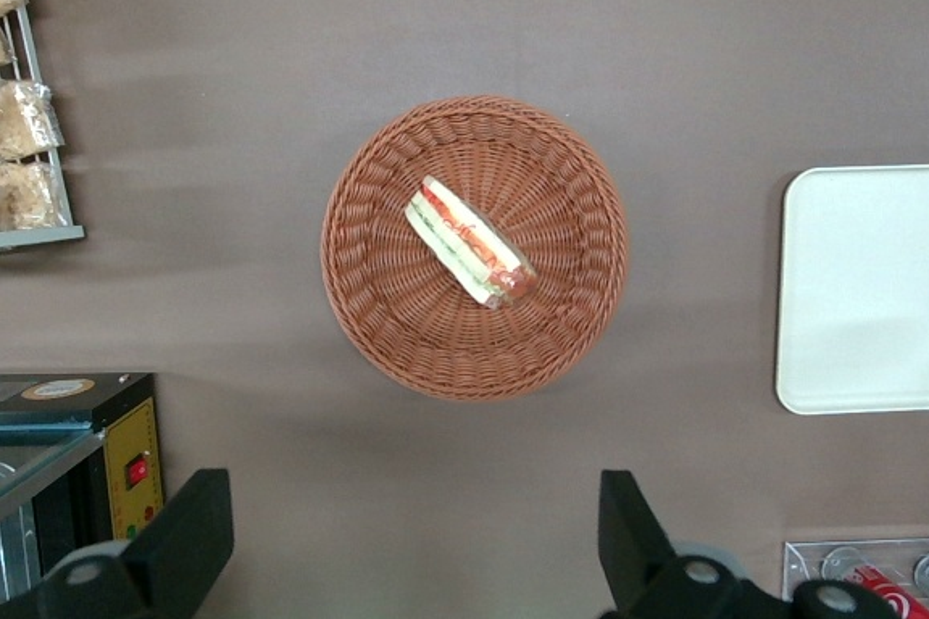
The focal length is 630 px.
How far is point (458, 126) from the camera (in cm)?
57.6
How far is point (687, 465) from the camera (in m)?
0.667
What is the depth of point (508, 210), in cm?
60.9
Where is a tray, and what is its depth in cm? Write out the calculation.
Location: (879, 239)
Edges: (877, 168), (877, 410)
Size in the image = 410 − 168 = 242 px
Actual size ≈ 25.2 cm
Depth = focal length × actual size / size in the image = 630 × 25.2 / 242 = 65.6 cm
